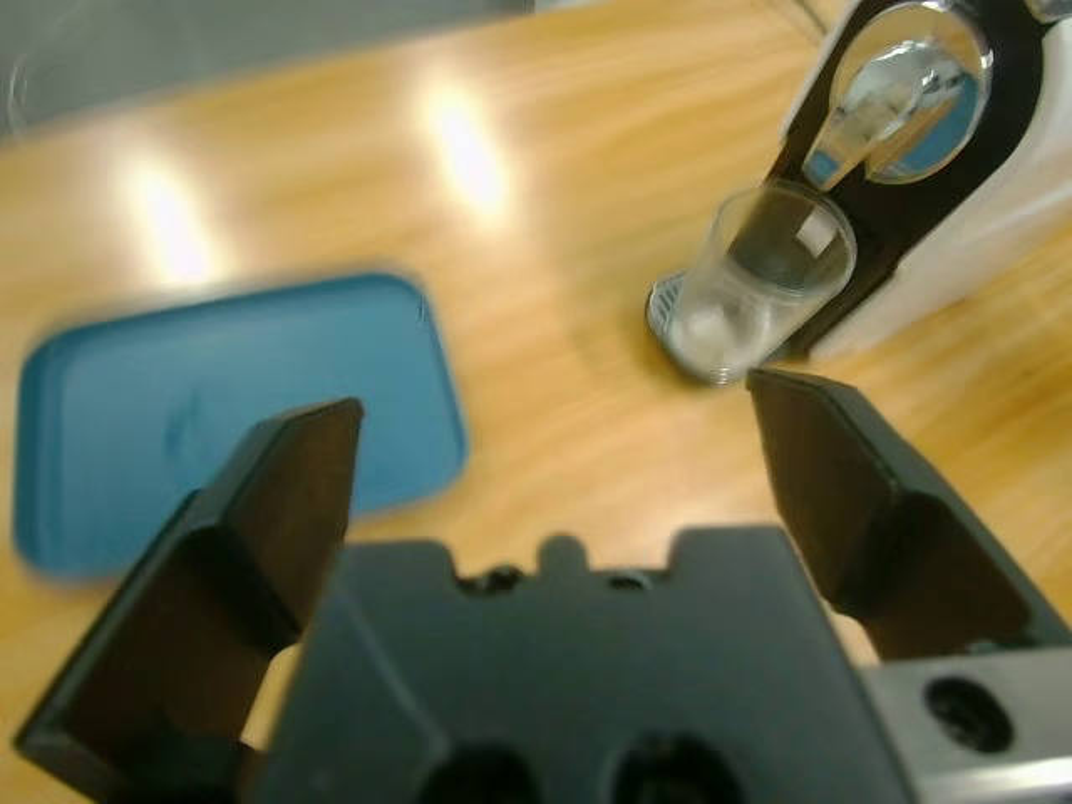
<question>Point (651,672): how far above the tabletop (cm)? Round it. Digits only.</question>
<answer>24</answer>
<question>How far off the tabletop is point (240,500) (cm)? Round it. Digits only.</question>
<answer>21</answer>
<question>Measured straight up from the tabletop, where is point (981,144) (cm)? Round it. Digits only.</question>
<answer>17</answer>
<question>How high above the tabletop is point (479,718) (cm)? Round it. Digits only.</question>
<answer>24</answer>
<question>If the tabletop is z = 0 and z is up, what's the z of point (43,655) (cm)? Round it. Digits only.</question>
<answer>0</answer>
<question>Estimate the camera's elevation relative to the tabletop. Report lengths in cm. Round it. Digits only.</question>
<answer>29</answer>
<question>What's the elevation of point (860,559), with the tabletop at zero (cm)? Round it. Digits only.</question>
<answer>21</answer>
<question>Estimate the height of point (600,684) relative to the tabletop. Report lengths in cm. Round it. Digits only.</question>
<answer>24</answer>
